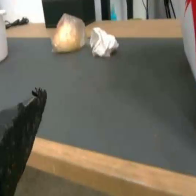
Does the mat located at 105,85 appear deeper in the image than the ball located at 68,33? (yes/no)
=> No.
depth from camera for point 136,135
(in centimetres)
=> 21.5 centimetres.
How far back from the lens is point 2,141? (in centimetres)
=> 7.8 centimetres.
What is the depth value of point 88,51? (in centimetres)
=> 48.1 centimetres.
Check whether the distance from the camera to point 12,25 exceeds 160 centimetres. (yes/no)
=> No.
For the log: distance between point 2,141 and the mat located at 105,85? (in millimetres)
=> 252 millimetres.
